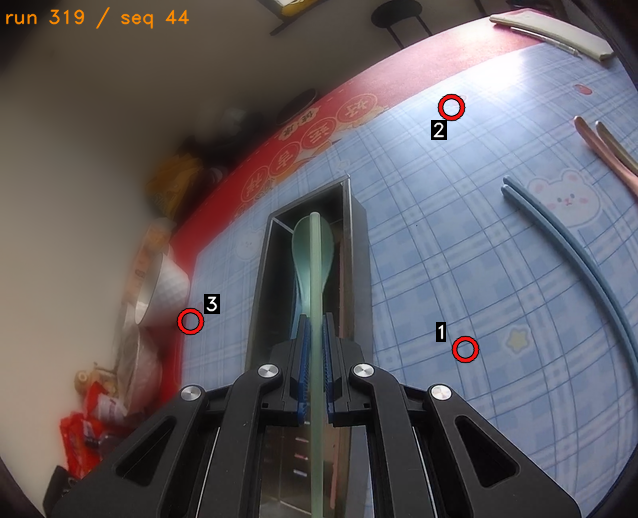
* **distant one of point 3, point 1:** Point 3
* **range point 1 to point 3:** 15 inches
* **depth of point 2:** 8 inches
